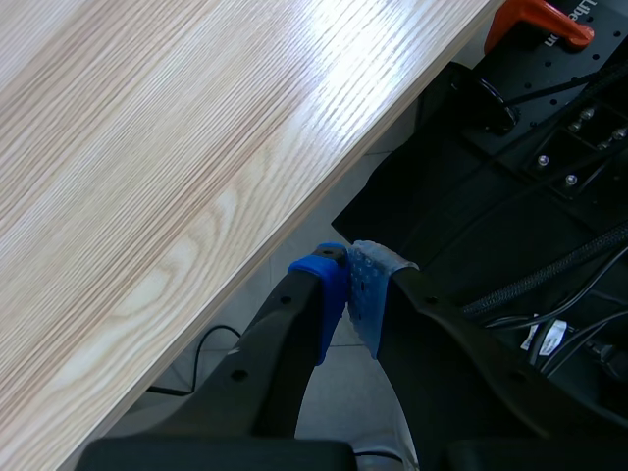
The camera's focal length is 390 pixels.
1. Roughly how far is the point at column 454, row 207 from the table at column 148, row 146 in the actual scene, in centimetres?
Approx. 29.1 centimetres.
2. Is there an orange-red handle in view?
Yes, at the top right.
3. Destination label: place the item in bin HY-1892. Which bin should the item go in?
The item should go in bin HY-1892.
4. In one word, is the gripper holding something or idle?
Idle
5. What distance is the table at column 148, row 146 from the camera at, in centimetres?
Approx. 20.9 centimetres.
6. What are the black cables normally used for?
Carrying power or signals
